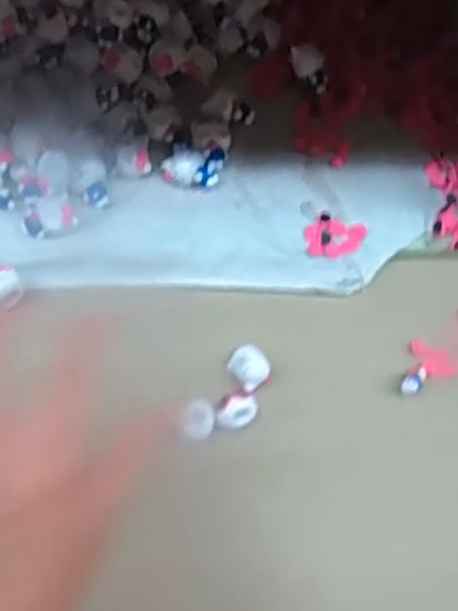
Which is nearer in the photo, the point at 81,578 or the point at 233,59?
the point at 81,578

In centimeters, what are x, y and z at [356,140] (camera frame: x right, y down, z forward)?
(8.8, -11.0, 50.7)

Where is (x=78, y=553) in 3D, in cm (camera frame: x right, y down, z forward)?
(-6.8, 11.2, 30.4)

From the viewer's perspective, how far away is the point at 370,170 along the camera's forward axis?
1.632 ft

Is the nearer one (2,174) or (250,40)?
(2,174)

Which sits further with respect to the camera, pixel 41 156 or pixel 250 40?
pixel 250 40

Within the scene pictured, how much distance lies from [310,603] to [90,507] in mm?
227

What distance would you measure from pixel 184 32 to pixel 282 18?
0.247ft

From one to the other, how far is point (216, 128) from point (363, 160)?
0.102m

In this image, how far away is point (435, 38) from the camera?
0.530m

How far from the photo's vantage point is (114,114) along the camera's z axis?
0.488 meters

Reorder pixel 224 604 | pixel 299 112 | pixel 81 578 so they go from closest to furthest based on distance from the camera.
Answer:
pixel 81 578
pixel 224 604
pixel 299 112

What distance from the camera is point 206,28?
519 millimetres

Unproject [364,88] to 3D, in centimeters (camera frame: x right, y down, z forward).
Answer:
(9.5, -14.7, 51.9)

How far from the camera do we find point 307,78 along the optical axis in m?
0.514

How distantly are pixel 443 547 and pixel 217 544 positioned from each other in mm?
153

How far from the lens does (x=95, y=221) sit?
18.60 inches

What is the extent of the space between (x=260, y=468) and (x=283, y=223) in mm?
169

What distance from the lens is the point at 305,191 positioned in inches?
19.18

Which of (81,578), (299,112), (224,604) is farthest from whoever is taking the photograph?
(299,112)

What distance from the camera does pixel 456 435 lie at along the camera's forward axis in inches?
17.89

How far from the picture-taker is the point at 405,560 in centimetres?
45.5

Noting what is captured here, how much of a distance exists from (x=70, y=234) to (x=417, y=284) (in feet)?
0.756
